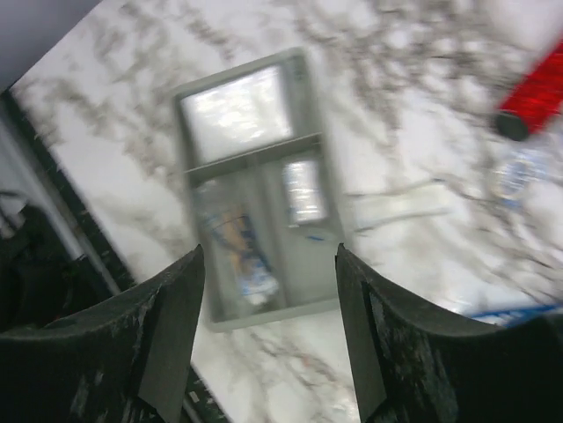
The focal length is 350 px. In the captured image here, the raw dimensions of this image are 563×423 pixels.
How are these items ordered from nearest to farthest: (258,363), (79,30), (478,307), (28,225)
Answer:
(478,307)
(258,363)
(28,225)
(79,30)

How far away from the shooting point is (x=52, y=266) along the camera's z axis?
0.348 m

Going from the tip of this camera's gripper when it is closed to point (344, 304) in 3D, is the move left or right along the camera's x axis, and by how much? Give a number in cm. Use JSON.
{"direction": "right", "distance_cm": 2.9}

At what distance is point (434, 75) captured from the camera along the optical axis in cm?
32.3

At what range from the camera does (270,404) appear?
12.35 inches

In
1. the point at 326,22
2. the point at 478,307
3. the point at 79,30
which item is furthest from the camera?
the point at 79,30

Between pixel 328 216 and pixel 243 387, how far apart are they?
17.8cm

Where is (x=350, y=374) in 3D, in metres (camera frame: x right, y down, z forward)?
(0.059, 0.142, 0.303)

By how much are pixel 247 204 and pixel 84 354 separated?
0.283 meters

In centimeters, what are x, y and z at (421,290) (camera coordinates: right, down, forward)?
(12.0, 6.7, 30.0)

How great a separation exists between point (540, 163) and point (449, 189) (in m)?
0.077

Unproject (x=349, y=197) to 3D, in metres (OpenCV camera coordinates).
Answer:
(0.061, -0.014, 0.319)

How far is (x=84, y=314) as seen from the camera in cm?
8.4

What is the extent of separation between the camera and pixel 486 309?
28.8cm

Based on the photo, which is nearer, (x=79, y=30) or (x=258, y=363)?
(x=258, y=363)

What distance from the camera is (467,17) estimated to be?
324 mm

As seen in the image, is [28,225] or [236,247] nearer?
[236,247]

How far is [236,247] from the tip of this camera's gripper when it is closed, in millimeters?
191

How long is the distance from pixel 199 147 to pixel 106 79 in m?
0.170

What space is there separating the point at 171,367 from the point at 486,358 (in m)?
0.089

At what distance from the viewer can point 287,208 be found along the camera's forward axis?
33.1 centimetres

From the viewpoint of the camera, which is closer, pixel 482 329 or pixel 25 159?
pixel 482 329

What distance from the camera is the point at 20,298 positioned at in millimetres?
297

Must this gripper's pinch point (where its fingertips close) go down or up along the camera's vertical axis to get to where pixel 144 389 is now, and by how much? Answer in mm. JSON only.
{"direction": "down", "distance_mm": 23}

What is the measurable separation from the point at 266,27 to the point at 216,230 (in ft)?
0.726

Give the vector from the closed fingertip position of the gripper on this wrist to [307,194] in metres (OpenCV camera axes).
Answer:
(0.026, -0.036, 0.150)

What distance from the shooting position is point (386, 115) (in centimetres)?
32.7
